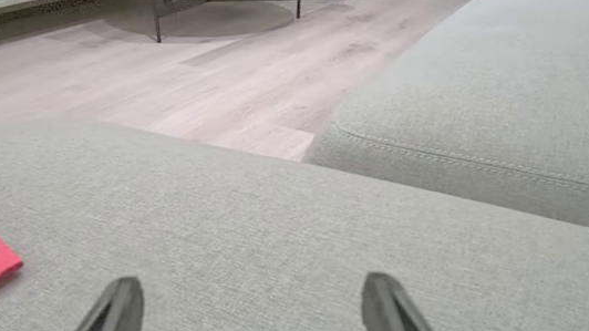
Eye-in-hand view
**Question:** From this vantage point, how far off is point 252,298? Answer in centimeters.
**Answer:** 25.9 centimeters or so.

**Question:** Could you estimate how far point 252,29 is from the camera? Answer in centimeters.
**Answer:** About 242.0 centimeters.

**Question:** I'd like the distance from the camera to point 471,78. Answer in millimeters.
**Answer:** The depth is 640 millimeters.

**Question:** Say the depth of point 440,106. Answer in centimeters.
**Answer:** The depth is 58.0 centimeters.

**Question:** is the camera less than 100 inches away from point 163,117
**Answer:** yes

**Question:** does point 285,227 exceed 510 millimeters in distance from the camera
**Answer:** no

